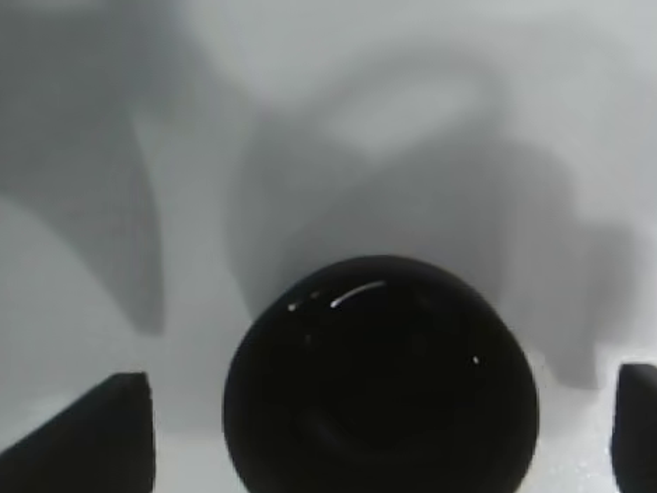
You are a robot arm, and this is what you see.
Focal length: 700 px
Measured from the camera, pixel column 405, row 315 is 153 mm away.
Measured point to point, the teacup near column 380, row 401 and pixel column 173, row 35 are 90 mm apart.
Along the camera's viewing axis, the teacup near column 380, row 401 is 157 mm out.
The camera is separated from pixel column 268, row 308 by 156 mm.
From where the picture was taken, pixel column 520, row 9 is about 138 mm away.
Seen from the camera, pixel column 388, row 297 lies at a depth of 153 mm.
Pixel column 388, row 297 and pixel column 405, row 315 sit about 5 mm from each other.
